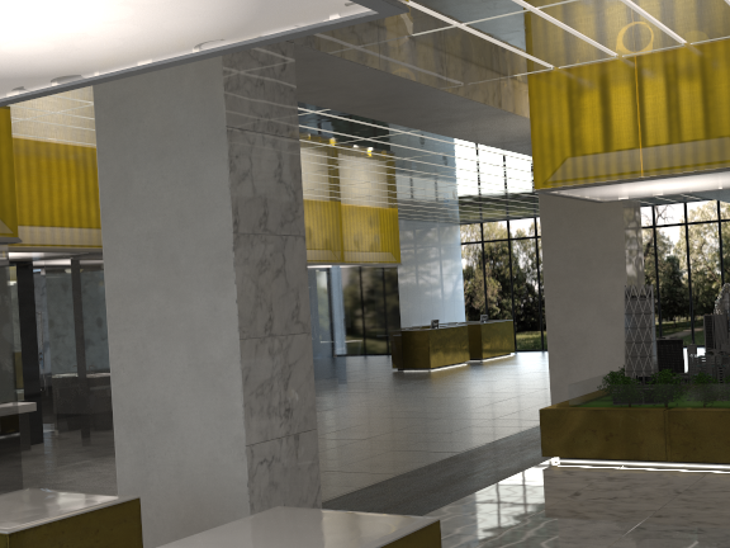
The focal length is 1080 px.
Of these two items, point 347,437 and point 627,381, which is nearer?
point 627,381

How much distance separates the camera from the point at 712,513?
13.2 meters

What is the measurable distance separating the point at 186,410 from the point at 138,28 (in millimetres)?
5467

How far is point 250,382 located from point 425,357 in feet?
99.2

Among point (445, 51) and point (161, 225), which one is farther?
point (445, 51)

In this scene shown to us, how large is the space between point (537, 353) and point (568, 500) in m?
34.4

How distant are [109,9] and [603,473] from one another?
1262cm

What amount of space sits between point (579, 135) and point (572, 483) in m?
5.07

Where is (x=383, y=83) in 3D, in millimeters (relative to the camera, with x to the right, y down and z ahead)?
(195, -2380, 13922)

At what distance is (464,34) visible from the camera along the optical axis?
14110mm

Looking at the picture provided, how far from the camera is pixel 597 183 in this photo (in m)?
16.7

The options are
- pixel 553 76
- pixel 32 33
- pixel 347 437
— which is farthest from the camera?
pixel 347 437

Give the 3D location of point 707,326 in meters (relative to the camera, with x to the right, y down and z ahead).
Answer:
(5.71, 0.92, 19.85)

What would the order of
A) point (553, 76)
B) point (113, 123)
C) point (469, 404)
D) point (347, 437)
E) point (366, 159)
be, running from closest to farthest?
point (113, 123), point (553, 76), point (347, 437), point (366, 159), point (469, 404)

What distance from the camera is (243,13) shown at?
5.54 metres

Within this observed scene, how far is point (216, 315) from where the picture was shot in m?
10.2

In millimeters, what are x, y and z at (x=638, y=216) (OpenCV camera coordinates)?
(5400, -1143, 23453)

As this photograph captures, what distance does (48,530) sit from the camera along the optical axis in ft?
25.3

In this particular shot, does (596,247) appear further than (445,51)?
Yes

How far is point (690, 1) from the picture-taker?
13621 millimetres

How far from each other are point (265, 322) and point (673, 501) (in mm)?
6229

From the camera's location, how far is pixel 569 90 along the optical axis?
16839mm

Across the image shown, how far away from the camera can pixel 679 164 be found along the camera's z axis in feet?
53.0
